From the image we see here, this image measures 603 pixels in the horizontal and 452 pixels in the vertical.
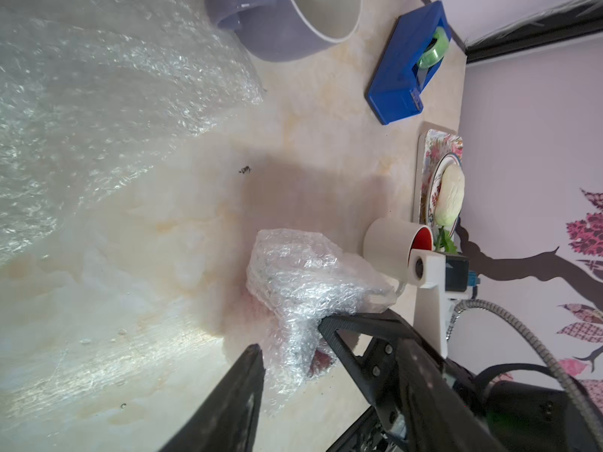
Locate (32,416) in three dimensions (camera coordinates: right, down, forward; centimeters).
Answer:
(-17.2, 11.5, 18.6)

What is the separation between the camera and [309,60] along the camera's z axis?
0.916ft

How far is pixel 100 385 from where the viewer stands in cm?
20.7

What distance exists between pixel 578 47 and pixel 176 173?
2.642ft

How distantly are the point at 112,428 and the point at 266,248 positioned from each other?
17.4 centimetres

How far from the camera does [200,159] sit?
0.734 ft

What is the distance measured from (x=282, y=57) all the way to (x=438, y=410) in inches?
10.07

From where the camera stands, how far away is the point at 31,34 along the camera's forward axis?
154mm

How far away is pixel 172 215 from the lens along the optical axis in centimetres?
21.7

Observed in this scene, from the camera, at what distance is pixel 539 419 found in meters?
0.175

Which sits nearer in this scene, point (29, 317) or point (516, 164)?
point (29, 317)

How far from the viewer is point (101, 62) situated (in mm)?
174

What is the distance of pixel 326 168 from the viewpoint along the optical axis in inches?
12.59

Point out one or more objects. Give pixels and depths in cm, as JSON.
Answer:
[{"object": "spare sheet", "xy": [80, 117], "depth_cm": 17.3}]

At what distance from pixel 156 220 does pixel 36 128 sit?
0.262ft

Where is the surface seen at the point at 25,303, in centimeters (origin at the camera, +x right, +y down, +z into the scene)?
(-16.8, 4.4, 17.4)

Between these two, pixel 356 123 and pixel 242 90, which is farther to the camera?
pixel 356 123

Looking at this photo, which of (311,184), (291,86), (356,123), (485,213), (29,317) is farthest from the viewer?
(485,213)
